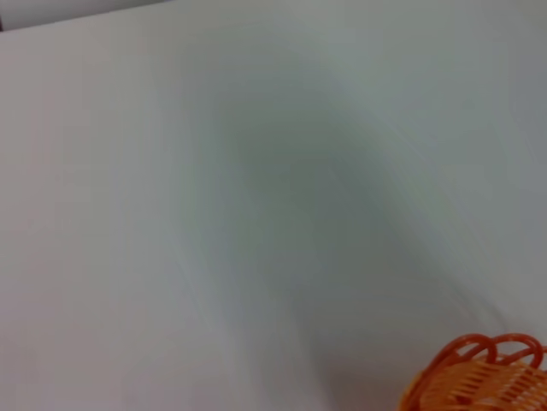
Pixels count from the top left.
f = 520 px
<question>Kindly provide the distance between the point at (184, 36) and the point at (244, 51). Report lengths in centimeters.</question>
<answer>4.0 cm</answer>
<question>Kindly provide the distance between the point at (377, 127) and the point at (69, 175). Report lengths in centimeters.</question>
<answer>19.2 cm</answer>
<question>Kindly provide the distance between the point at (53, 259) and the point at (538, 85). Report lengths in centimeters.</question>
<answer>36.5 cm</answer>
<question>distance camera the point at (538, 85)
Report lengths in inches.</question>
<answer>15.9 in</answer>
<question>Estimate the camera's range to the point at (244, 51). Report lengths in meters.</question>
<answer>0.346 m</answer>
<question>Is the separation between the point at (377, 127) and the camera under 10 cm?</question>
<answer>No</answer>
